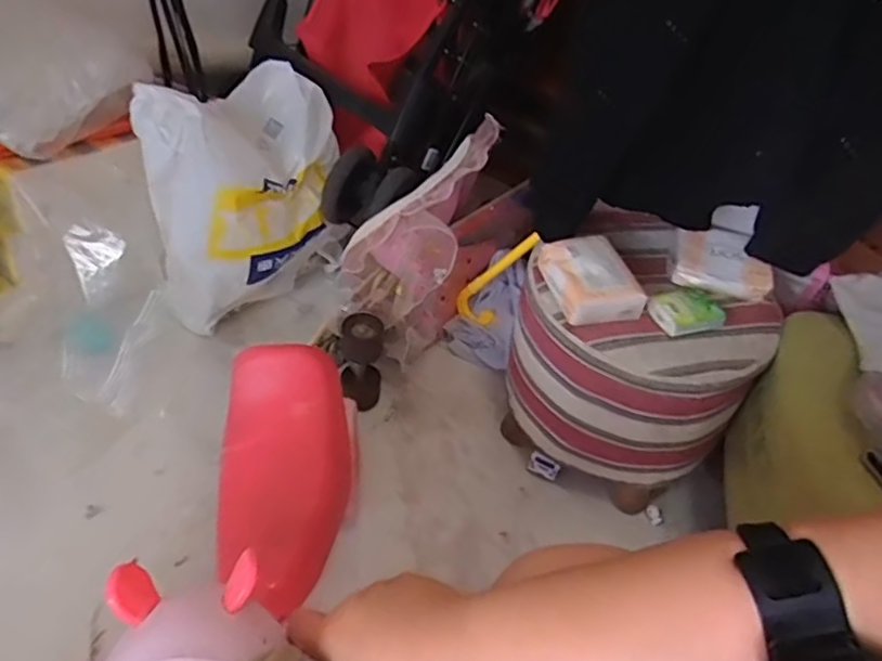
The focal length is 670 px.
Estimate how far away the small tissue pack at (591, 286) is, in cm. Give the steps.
Edges: (539, 246), (638, 318)
True span ≈ 14.2 cm
Apparent span = √((638 − 539)² + (318 − 246)²) = 122 px
Depth = focal length × true span ÷ apparent span = 670 × 14.2 ÷ 122 = 78.0 cm
